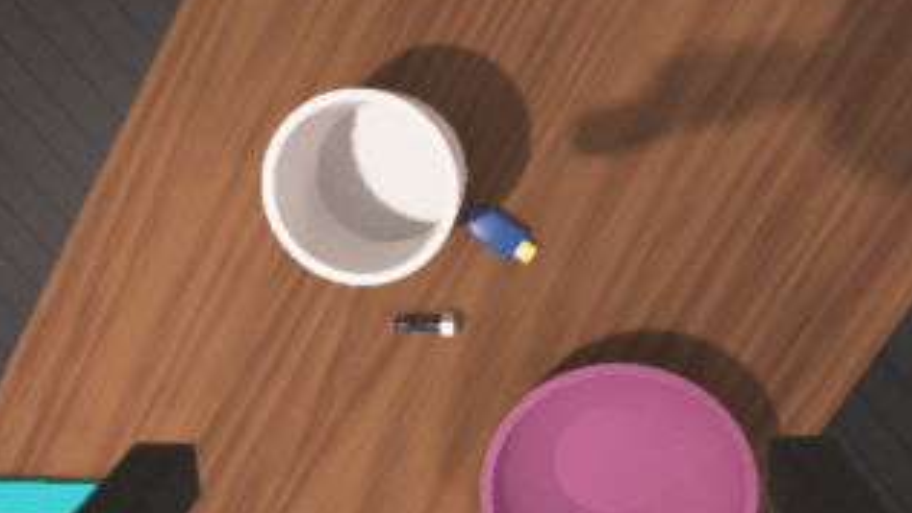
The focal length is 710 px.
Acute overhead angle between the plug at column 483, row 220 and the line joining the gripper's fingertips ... 36 degrees
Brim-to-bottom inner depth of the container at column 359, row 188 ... 1.8in
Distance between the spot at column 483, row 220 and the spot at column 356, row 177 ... 2.2in
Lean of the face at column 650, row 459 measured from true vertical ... 90 degrees
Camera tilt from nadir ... 15 degrees
